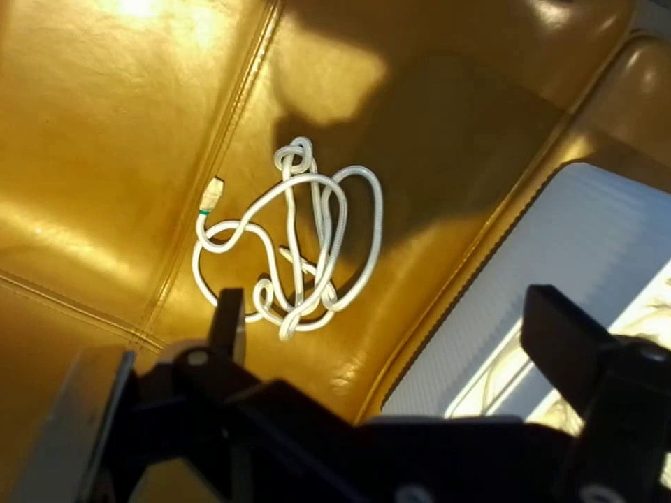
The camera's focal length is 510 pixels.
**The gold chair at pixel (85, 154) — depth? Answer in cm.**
40.3 centimeters

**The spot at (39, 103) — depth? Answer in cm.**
38.8 centimeters

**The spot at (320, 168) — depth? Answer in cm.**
40.3 centimeters

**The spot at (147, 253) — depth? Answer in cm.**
43.3 centimeters

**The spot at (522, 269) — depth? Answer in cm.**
35.4 centimeters

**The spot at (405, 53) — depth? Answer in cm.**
37.3 centimeters

